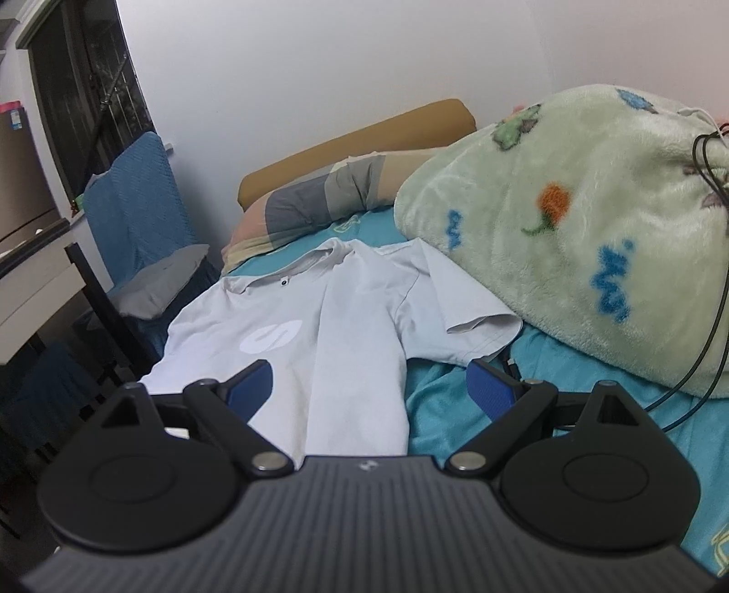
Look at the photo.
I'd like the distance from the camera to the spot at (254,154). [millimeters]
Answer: 1158 millimeters
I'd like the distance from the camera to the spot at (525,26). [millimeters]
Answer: 848 millimeters
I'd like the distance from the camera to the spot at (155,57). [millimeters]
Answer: 953 millimeters
